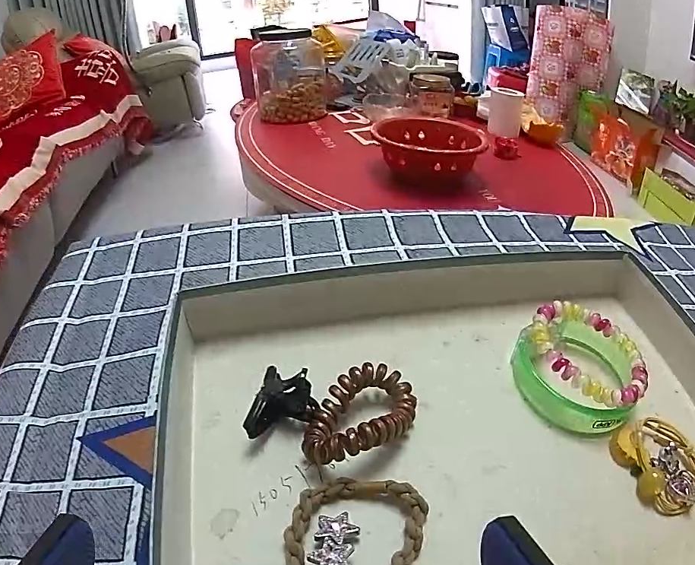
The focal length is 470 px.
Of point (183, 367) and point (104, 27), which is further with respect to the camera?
point (104, 27)

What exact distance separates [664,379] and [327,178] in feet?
1.916

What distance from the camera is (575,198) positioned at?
0.712m

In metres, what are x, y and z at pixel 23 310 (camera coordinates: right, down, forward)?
(-0.776, 0.032, 0.944)

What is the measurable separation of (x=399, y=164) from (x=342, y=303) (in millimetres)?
471

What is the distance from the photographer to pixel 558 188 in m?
0.739

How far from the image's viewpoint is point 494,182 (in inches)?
28.93

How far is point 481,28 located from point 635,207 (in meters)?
1.816

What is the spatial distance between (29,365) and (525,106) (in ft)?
3.504

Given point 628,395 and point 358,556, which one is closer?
point 358,556

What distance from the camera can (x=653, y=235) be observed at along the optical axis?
38.3 centimetres

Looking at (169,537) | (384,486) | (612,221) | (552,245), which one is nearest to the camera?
(169,537)

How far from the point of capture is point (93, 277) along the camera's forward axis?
31.3 cm

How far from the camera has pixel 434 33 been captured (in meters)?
3.821

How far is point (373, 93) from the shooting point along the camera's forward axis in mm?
1058

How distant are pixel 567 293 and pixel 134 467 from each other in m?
0.273

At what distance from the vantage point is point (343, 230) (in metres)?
0.355

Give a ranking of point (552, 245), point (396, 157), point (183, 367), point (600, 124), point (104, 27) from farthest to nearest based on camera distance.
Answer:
point (104, 27), point (600, 124), point (396, 157), point (552, 245), point (183, 367)

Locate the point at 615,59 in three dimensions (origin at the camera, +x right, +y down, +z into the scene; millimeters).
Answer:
(1506, -1321, 2111)

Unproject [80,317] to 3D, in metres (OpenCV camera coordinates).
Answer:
(-0.179, 0.017, 0.279)

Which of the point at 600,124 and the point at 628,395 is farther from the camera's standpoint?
the point at 600,124

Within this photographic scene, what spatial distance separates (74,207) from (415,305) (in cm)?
141.6

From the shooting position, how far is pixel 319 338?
0.252 meters
